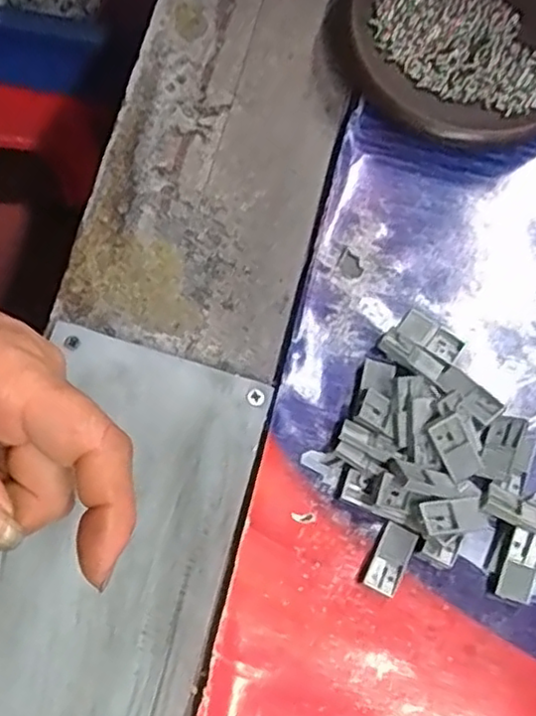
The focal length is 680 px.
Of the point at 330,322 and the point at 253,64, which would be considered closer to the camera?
the point at 330,322

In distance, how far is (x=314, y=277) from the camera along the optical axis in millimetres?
311

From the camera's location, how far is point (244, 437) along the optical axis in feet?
0.90

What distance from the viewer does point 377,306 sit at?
1.015 ft

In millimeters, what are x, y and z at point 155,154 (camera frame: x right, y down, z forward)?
(-53, -91, 328)

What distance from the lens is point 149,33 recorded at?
0.36 meters

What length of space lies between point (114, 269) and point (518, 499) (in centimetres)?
19.1

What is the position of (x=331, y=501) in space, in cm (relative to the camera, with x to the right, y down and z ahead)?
(2.5, 5.8, 27.4)

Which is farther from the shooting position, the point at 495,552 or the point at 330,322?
the point at 330,322

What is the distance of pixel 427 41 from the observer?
362mm

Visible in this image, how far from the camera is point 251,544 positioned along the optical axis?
258 mm

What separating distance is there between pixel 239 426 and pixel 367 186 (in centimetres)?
13.0

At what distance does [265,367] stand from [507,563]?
0.12 meters

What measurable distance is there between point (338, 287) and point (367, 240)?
0.088 ft

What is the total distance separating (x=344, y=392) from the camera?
0.29m

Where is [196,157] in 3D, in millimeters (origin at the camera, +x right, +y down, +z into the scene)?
(-35, -90, 332)

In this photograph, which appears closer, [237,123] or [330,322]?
[330,322]

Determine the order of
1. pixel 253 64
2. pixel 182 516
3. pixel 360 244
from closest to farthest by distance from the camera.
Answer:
pixel 182 516 < pixel 360 244 < pixel 253 64

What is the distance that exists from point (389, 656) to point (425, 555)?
0.137ft

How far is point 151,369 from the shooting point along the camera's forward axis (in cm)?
27.6

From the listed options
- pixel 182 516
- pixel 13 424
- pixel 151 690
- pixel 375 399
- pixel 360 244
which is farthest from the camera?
pixel 360 244

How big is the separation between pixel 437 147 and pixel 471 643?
214 mm

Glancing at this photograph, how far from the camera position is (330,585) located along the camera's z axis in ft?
0.85
